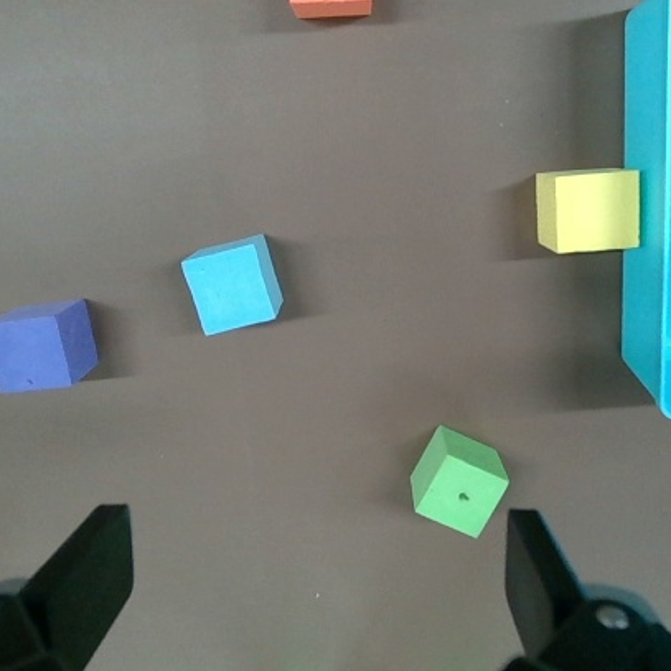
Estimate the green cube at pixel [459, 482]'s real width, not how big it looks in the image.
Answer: 8.1 cm, roughly.
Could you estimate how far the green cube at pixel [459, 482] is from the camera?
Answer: It's about 53.4 cm away.
